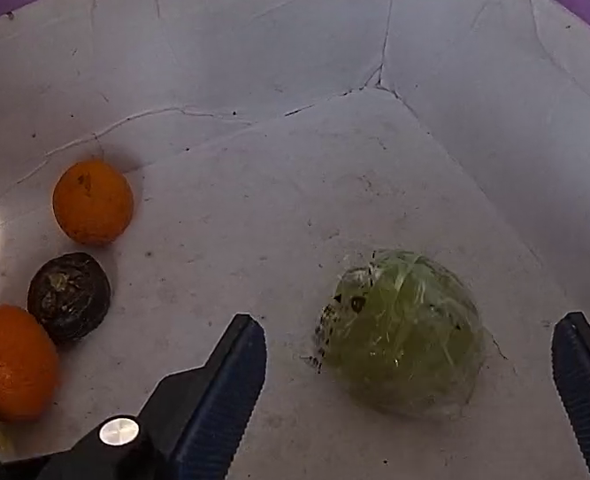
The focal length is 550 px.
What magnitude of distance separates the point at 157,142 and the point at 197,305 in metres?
0.090

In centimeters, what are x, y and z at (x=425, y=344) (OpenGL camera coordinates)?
(4.3, -3.6, -17.9)

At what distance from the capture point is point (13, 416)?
18.3 cm

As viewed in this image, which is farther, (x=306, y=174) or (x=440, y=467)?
(x=306, y=174)

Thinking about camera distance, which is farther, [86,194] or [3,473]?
[86,194]

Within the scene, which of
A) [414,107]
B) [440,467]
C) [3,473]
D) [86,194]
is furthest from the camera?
[414,107]

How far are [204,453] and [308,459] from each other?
4.53 inches

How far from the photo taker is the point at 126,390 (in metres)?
0.207

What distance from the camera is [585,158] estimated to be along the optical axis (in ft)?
0.626

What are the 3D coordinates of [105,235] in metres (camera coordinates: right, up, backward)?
(-0.085, 0.001, -0.234)

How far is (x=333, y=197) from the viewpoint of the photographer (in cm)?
25.7

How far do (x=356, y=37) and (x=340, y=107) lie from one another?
0.133 ft

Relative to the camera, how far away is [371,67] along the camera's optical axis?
286mm

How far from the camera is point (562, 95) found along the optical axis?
19.0 centimetres

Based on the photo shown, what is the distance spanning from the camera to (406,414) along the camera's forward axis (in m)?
0.193

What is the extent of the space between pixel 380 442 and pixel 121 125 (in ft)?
0.605

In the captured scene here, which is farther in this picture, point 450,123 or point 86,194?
point 450,123

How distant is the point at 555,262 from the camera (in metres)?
0.221

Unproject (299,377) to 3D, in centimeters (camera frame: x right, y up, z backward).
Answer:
(0.0, -5.3, -20.8)

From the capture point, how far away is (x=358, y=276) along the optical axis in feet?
0.632

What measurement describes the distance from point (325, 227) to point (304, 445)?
0.326 feet

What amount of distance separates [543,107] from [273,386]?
0.156 m

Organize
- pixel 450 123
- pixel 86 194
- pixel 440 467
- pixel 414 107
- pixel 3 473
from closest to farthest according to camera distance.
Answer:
pixel 3 473 → pixel 440 467 → pixel 86 194 → pixel 450 123 → pixel 414 107
